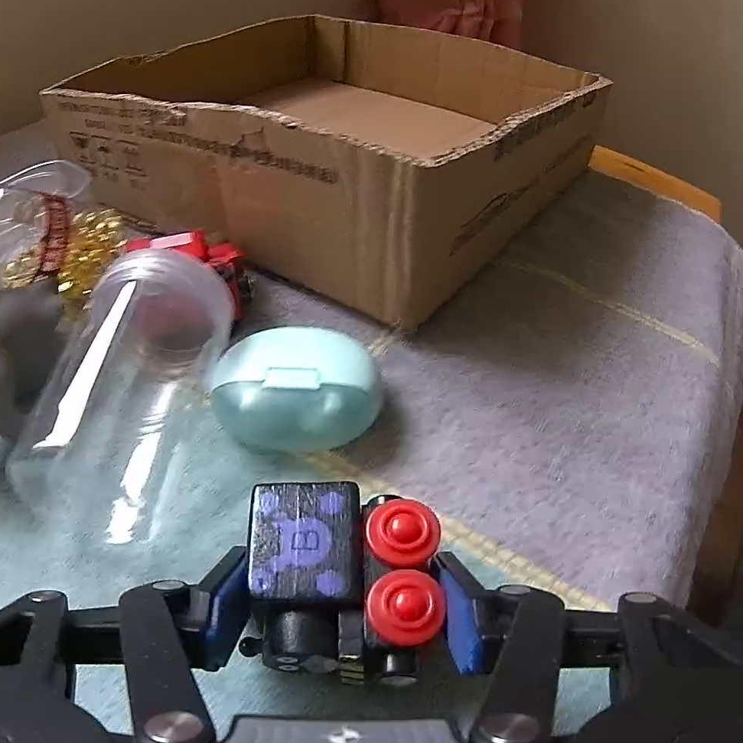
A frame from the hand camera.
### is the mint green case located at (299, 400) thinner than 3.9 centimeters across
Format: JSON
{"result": false}

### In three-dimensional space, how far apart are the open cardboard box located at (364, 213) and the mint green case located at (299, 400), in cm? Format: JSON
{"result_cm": 7.1}

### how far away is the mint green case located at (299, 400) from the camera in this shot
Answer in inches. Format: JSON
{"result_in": 7.1}

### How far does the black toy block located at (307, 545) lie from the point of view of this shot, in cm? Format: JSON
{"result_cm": 12.6}

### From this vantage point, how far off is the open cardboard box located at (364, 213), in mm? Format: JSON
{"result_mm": 190}

